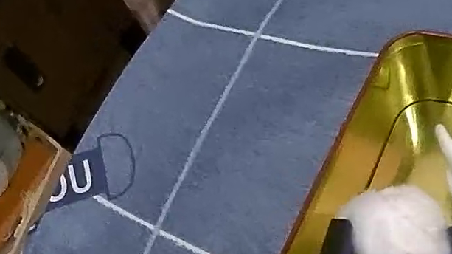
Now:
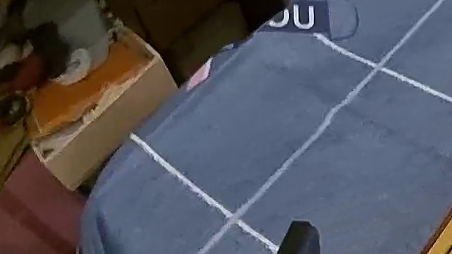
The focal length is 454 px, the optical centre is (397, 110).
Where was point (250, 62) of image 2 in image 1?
[46, 250]
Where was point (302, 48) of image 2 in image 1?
[86, 219]
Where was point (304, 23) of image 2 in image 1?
[82, 186]
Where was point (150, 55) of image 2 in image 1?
[53, 147]
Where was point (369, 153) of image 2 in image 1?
out of view
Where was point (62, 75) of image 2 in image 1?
out of view
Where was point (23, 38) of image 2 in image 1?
out of view
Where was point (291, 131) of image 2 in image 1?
out of view
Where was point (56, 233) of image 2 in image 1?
out of view
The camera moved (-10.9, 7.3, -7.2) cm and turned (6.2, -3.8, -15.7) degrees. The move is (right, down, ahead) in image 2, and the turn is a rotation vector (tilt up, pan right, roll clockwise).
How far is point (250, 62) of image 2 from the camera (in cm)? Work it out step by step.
Match in image 1: (46, 250)
Lens distortion: too large to triangulate
Depth by eye ≈ 26.6 cm
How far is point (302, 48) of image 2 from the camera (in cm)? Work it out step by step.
Match in image 1: (86, 219)
Lens distortion: too large to triangulate
Depth by eye ≈ 27.7 cm
